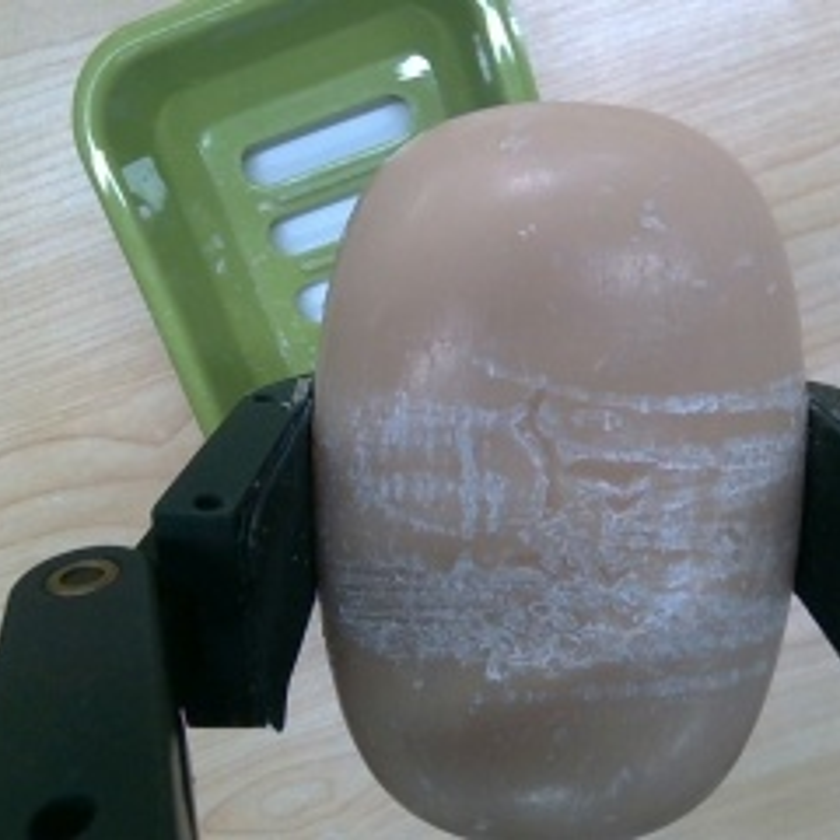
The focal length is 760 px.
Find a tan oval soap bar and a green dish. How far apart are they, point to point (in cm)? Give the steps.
Tan oval soap bar: pixel (558, 421), depth ≈ 6.9 cm
Green dish: pixel (218, 82), depth ≈ 17.2 cm
Gap across the image ≈ 10.1 cm
Depth gap = 17.2 - 6.9 = 10.3 cm
Total distance = √(gap across the image² + depth gap²) = √(10.1² + 10.3²) = 14.4 cm
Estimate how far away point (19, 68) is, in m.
0.18
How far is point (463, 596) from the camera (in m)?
0.07
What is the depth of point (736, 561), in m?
0.07
